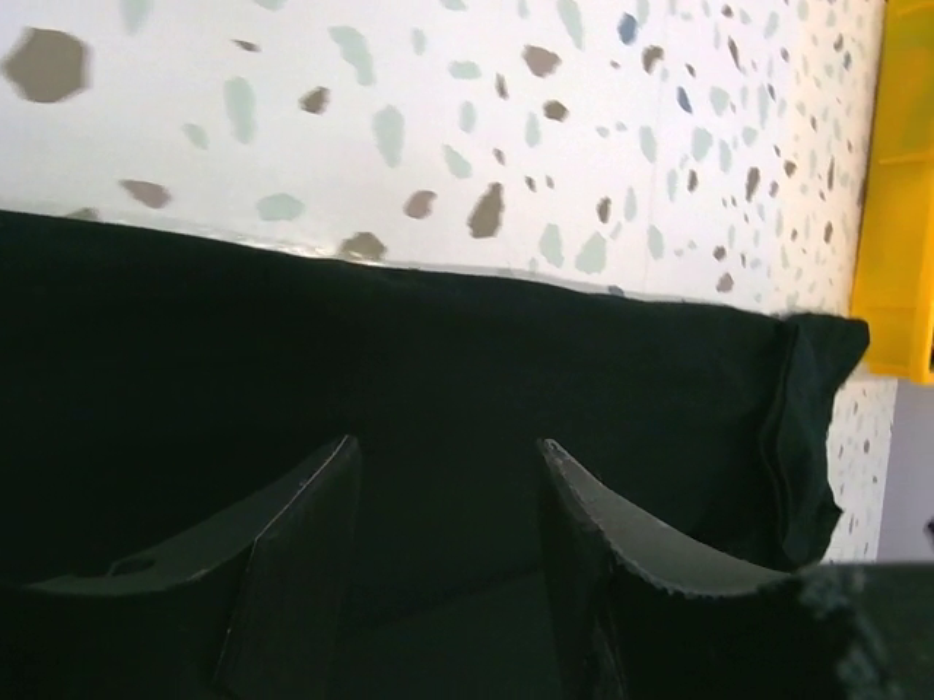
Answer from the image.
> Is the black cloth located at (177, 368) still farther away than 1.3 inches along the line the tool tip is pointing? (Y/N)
N
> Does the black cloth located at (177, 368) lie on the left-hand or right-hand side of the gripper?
left
